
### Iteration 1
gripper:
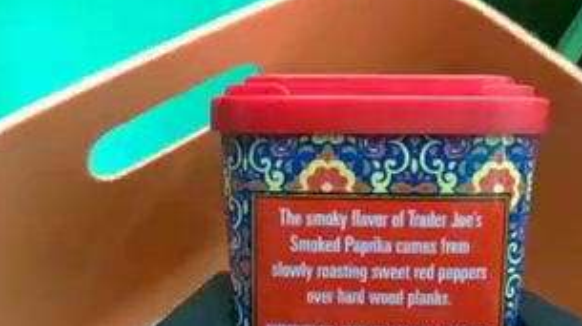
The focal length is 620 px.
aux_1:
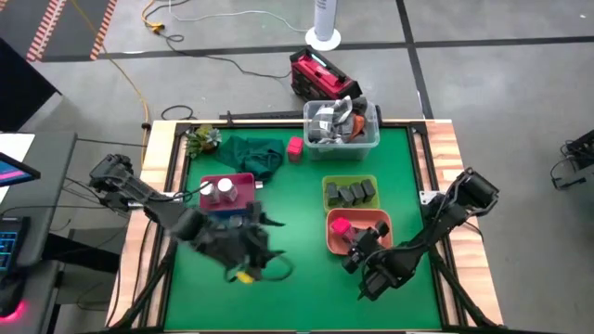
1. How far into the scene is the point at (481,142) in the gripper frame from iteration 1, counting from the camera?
0.075m.
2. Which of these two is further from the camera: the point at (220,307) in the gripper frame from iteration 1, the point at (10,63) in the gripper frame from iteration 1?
The point at (10,63) in the gripper frame from iteration 1.

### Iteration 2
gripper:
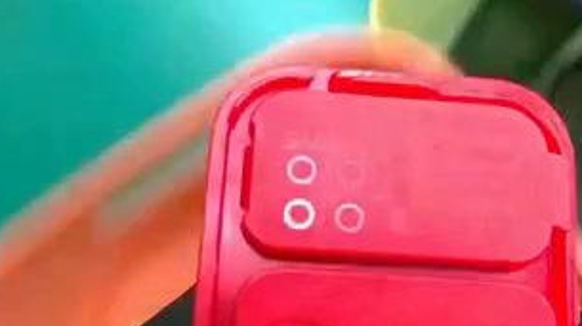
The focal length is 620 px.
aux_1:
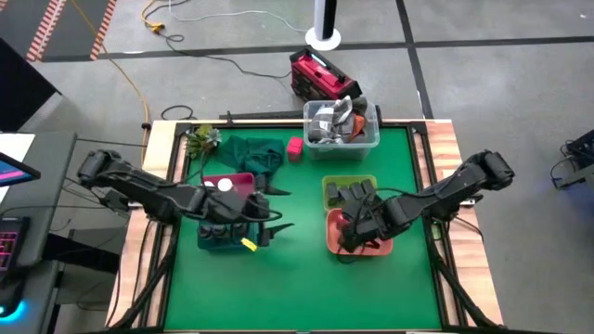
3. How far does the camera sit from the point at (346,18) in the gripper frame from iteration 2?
0.245m.
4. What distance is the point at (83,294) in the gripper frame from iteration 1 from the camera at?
0.149m.
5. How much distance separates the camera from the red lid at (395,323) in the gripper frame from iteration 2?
0.072m.
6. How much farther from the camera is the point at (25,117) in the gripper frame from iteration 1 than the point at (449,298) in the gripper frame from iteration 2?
0.041m.
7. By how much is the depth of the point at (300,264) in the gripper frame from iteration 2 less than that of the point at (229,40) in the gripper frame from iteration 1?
0.063m.
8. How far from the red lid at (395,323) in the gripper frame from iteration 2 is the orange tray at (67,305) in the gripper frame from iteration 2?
0.156m.
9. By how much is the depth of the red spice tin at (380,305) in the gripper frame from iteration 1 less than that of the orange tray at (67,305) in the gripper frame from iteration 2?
0.121m.
